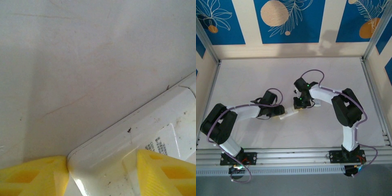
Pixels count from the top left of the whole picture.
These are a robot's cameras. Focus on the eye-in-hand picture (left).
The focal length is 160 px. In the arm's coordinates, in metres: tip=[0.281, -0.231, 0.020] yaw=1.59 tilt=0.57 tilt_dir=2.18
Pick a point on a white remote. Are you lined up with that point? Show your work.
White remote: pixel (158, 122)
Going straight down, the gripper lands at: (100, 157)
Gap right in the image: about 0.032 m
Gap up in the image: about 0.018 m
Image right, in the arm's axes = (cos(yaw), sin(yaw)) = (cos(1.59), sin(1.59)) = (-0.019, 1.000)
Image up, in the arm's axes = (-sin(yaw), cos(yaw)) = (-1.000, -0.019)
Move = gap right * image right + gap up * image up = 0.032 * (-0.019, 1.000) + 0.018 * (-1.000, -0.019) = (-0.019, 0.032) m
Target = tip + move = (0.281, -0.231) + (-0.019, 0.032) = (0.262, -0.199) m
Distance to move = sqrt((-0.019)^2 + 0.032^2) = 0.037 m
Lined up (within 0.02 m)? 0.037 >= 0.02, so no
